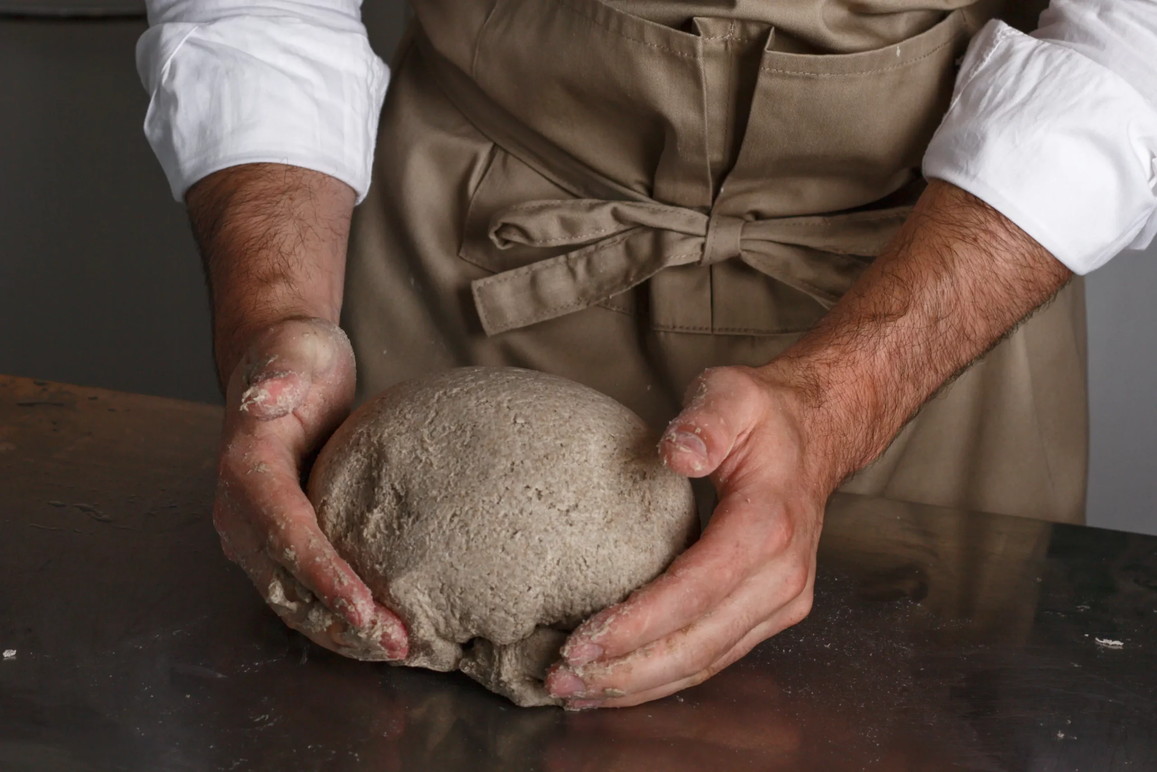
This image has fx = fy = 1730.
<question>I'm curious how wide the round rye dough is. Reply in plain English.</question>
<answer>Around 0.18 m across.</answer>
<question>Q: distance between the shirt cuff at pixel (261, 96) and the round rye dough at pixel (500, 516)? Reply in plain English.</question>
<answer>About 0.34 m, straight-line.</answer>
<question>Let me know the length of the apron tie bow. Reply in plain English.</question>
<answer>I make the apron tie bow about 0.25 m.</answer>
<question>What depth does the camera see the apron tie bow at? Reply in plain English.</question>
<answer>Close to 1.01 m.</answer>
